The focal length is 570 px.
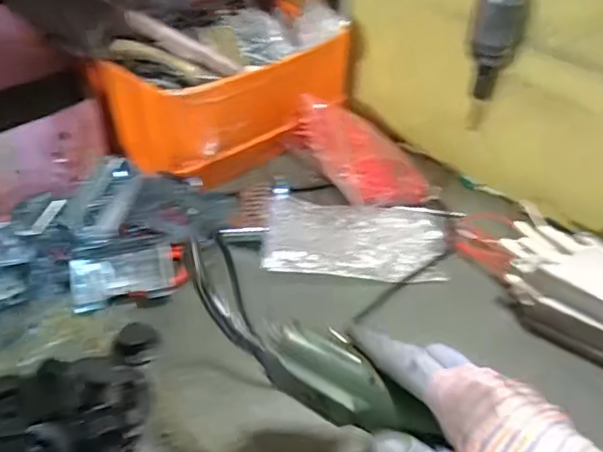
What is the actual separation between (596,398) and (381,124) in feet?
1.255

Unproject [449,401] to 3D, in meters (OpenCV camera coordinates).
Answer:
(0.079, 0.094, 0.306)

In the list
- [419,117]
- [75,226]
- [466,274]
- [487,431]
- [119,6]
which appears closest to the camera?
[487,431]

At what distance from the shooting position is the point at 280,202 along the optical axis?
1.929 ft

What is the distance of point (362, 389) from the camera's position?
0.333m

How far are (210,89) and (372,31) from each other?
0.686ft

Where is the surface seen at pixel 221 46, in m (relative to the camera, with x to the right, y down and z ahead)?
(-0.087, -0.195, 0.622)

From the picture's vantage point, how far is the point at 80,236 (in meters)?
0.483

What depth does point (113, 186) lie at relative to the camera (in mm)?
490

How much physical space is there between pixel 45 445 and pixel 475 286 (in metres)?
0.366

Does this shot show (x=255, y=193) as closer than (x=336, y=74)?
Yes

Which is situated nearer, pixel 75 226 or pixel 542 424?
pixel 542 424

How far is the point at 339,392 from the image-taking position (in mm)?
330

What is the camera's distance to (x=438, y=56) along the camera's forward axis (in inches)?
24.12

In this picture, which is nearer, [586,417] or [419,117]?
[586,417]

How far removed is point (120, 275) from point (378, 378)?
0.272 meters

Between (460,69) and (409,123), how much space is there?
0.094m

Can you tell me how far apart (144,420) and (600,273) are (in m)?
0.372

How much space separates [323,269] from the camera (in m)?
0.514

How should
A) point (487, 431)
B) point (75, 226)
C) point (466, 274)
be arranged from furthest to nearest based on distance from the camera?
1. point (466, 274)
2. point (75, 226)
3. point (487, 431)

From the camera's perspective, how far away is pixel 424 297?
515 mm

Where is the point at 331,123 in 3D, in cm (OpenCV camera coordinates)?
(3.2, -11.0, 61.4)

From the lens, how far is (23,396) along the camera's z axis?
1.286ft
